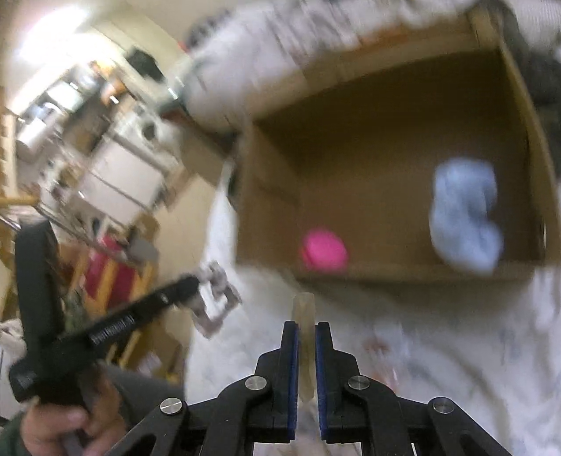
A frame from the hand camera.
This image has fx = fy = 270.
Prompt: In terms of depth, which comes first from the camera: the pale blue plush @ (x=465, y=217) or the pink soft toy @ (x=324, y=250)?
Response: the pale blue plush

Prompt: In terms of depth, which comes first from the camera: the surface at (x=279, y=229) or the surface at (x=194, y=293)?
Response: the surface at (x=194, y=293)

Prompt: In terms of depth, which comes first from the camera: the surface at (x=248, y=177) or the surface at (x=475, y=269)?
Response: the surface at (x=475, y=269)

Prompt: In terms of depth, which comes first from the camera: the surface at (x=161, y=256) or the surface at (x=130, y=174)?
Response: the surface at (x=161, y=256)

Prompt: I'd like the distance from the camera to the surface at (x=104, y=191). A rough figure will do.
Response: 2.18 metres

